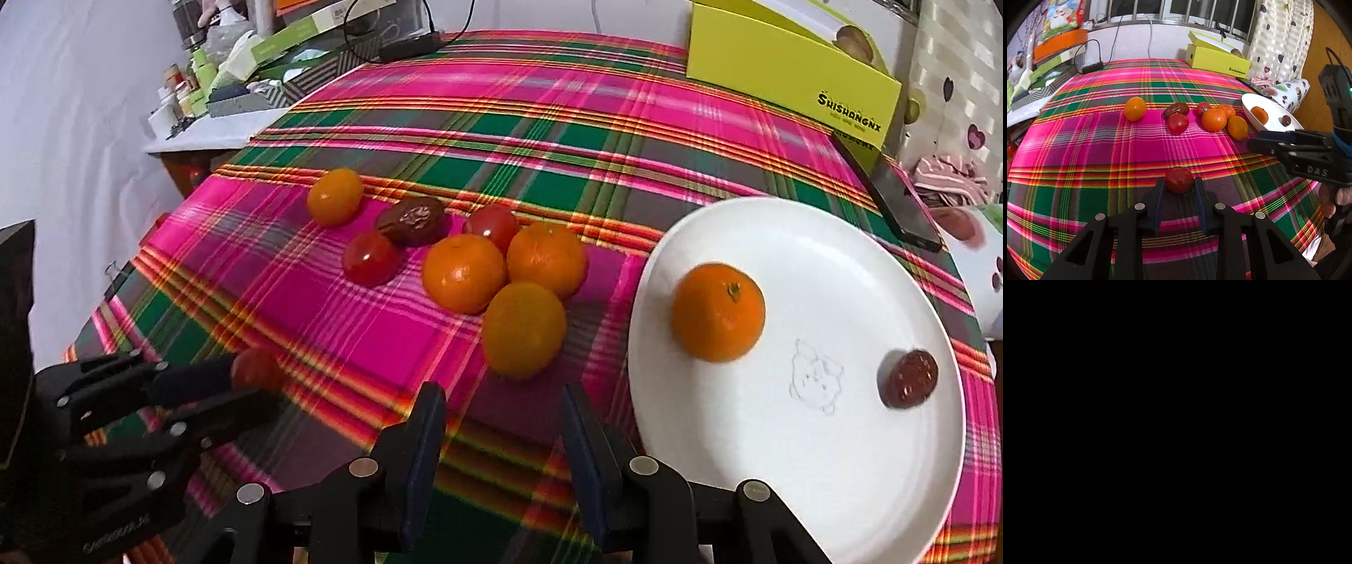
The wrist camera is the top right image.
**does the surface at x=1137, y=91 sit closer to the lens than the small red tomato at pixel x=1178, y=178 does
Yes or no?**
No.

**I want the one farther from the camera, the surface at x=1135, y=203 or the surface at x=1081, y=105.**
The surface at x=1081, y=105.

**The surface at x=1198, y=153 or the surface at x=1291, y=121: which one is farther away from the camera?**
The surface at x=1291, y=121.

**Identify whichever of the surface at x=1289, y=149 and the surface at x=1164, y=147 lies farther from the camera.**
The surface at x=1164, y=147.

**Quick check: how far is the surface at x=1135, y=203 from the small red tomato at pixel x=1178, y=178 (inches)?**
~1.9in.

